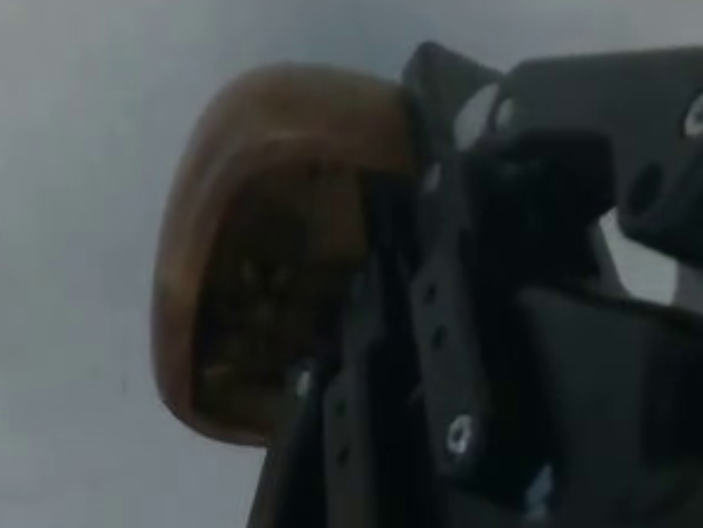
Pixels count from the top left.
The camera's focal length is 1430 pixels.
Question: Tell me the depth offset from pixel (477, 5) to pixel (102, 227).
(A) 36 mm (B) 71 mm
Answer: (B) 71 mm

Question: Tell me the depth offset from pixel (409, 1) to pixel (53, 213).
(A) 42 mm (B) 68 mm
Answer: (B) 68 mm

